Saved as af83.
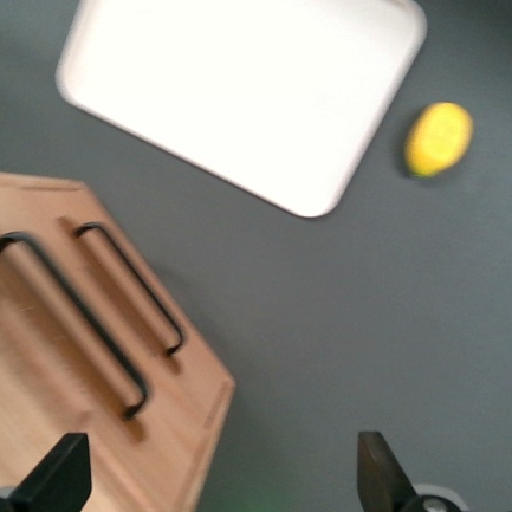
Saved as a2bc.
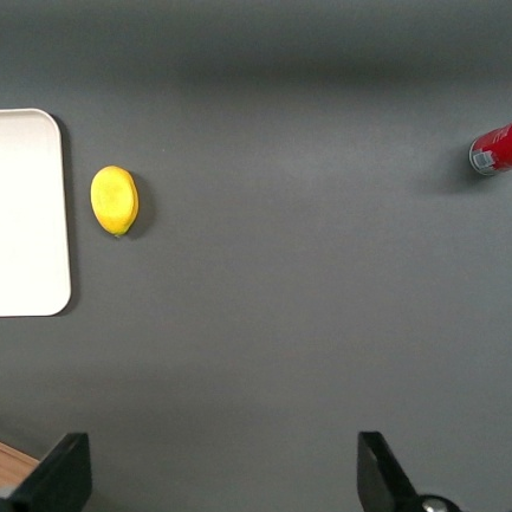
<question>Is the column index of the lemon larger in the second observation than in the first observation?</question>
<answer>No</answer>
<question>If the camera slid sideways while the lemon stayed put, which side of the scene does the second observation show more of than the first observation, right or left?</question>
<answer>Right</answer>
